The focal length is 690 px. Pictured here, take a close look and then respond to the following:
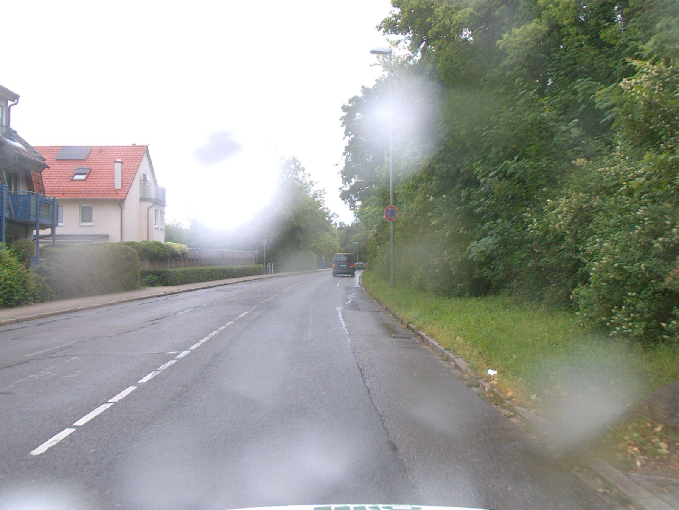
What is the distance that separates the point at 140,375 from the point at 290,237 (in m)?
68.8

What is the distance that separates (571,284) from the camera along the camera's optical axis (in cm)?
1260

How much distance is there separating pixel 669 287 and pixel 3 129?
30.1 meters

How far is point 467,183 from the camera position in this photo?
735 inches

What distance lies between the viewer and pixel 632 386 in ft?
22.0

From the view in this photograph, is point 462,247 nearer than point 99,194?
Yes

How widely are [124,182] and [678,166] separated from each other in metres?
46.0

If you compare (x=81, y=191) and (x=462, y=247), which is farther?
(x=81, y=191)

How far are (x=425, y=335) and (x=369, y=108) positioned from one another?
37.9m

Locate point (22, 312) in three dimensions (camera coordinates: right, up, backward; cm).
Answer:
(-909, -157, -1954)

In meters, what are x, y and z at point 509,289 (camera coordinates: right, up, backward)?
(4.28, -0.83, -17.28)

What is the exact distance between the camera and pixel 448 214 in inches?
727

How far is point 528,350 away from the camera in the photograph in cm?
886

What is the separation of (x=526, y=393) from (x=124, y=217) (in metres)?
44.8

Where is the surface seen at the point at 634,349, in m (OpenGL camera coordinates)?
(3.71, -1.13, -8.68)

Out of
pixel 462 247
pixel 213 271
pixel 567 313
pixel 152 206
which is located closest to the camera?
pixel 567 313

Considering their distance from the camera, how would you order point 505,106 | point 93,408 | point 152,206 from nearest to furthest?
1. point 93,408
2. point 505,106
3. point 152,206

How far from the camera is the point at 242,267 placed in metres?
54.8

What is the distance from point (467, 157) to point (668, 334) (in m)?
11.1

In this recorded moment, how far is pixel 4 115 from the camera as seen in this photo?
31.0 meters

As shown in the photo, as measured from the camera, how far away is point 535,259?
1503cm

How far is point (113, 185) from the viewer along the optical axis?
49228 mm

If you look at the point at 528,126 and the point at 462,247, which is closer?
the point at 528,126
